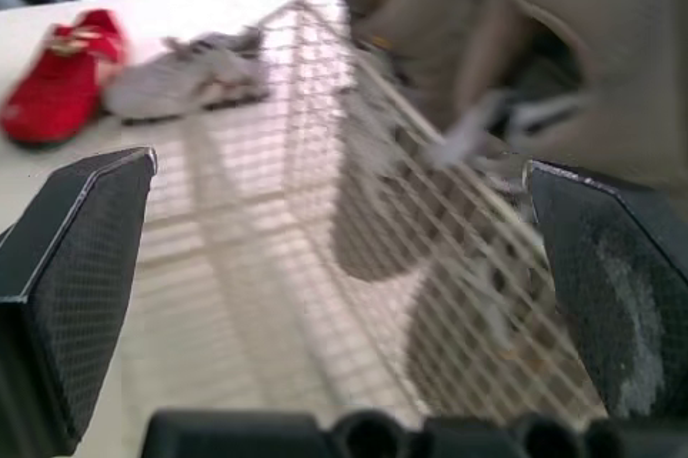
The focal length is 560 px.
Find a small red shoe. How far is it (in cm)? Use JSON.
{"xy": [70, 69], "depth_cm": 49.7}
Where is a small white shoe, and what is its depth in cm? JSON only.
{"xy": [216, 72], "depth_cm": 50.7}
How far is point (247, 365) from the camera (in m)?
0.338
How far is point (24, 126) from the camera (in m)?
0.459
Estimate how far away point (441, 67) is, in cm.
23.0
